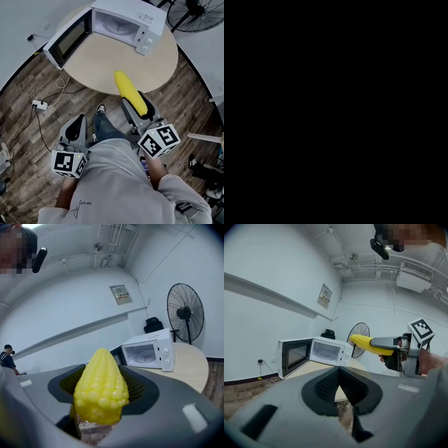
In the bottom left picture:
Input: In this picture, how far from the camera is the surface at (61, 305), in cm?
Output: Roughly 108.5 cm.
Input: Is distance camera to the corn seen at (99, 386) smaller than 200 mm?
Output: Yes.
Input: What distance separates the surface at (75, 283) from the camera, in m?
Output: I'd estimate 1.174 m.
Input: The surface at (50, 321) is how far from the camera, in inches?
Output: It's roughly 39.8 in from the lens.
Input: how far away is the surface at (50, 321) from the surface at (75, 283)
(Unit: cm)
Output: Close to 108.1 cm.
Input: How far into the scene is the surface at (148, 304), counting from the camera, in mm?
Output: The camera is 1589 mm from the surface at (148, 304).
